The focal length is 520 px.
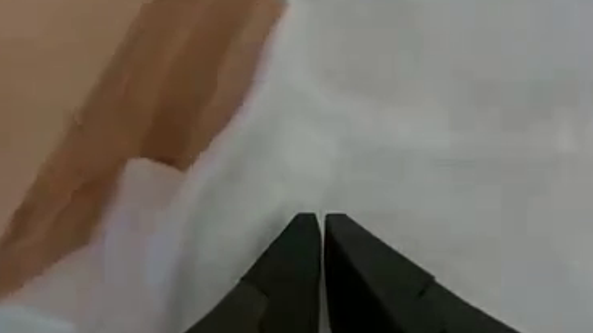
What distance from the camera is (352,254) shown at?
0.084 metres

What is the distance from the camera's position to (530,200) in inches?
5.65

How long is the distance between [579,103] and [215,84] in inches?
3.88

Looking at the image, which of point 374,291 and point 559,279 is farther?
point 559,279

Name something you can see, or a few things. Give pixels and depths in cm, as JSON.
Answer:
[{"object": "white cloth", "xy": [431, 155], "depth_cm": 14.2}]

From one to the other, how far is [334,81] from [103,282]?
86mm

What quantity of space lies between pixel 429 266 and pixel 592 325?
49 millimetres

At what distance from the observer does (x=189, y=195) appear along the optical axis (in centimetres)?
14.5

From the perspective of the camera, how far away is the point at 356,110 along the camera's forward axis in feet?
0.463

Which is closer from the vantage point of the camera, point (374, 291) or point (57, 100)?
point (374, 291)

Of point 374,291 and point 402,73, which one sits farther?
point 402,73

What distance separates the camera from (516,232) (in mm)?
145

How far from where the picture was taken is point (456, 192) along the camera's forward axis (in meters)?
0.143

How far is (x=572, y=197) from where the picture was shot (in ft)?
0.470

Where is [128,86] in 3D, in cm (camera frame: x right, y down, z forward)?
(-4.9, -2.3, 14.9)

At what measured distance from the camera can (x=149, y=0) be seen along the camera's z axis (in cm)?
14.5

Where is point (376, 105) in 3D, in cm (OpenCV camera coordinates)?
(2.1, -1.7, 14.1)

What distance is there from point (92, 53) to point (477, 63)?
108 millimetres
